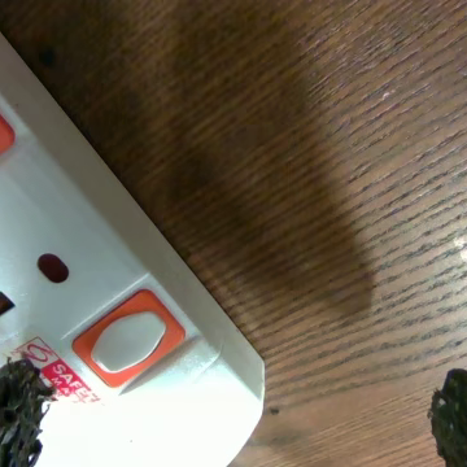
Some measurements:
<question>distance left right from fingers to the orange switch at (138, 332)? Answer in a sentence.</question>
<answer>I'd say 0.9 inches left.</answer>
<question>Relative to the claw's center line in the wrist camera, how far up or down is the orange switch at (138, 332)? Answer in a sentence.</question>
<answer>Shift 0.5 inches up to line up.</answer>
